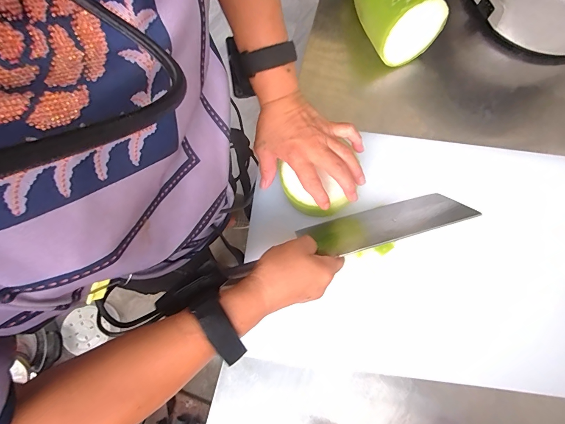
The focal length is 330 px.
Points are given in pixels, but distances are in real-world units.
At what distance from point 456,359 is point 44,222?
1.548ft

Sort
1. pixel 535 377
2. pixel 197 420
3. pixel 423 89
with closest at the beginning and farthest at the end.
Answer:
pixel 535 377
pixel 423 89
pixel 197 420

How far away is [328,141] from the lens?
1.272ft

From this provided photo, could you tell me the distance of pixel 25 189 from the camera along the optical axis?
16.2cm

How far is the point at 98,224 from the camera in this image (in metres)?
0.19

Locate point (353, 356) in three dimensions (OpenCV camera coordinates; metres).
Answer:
(0.095, 0.190, 0.428)

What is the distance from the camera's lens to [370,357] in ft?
1.40

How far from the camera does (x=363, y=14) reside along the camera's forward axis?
1.615 feet

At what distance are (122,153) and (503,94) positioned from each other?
1.897 ft

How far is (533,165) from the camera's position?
46.3cm

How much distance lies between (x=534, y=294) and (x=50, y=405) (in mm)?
543

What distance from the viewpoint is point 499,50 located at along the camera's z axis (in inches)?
21.18

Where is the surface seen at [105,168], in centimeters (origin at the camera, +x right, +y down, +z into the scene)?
(-10.2, -2.5, 19.3)

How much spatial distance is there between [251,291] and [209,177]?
4.33 inches

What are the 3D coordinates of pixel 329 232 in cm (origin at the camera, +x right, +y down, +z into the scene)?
(6.4, 2.7, 43.3)

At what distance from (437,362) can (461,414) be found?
75 millimetres

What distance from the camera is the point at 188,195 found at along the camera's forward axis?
281 mm

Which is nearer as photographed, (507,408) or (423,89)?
(507,408)

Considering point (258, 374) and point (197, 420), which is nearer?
point (258, 374)

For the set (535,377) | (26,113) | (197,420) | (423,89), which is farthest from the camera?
(197,420)

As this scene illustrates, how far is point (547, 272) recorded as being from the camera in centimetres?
44.1

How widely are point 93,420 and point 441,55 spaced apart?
72.5cm

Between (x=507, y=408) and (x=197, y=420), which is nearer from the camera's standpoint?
(x=507, y=408)
